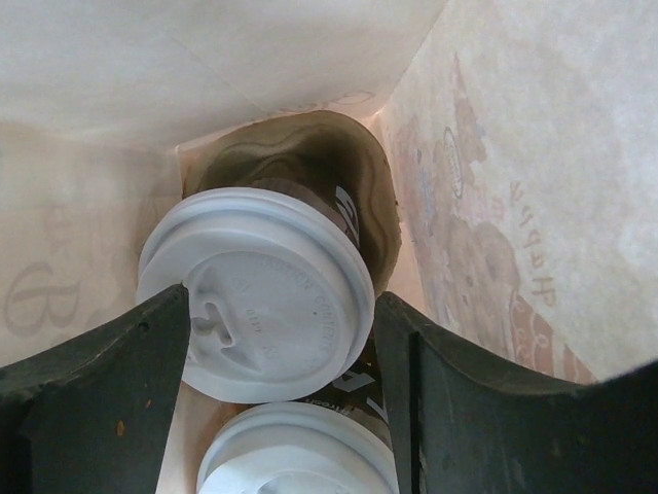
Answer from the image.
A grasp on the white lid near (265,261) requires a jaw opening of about 6.0cm.
